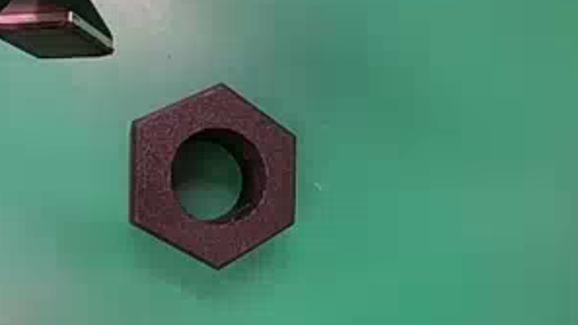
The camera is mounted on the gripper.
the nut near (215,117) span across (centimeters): 8.4
